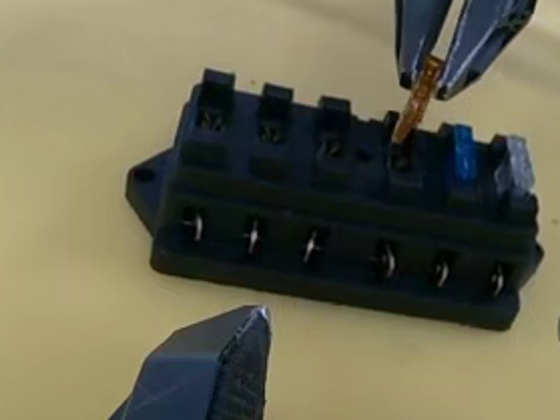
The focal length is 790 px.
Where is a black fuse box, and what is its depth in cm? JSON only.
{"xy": [282, 195], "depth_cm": 18.9}
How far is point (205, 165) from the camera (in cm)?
18.9
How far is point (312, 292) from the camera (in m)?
0.196
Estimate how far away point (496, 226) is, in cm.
19.3
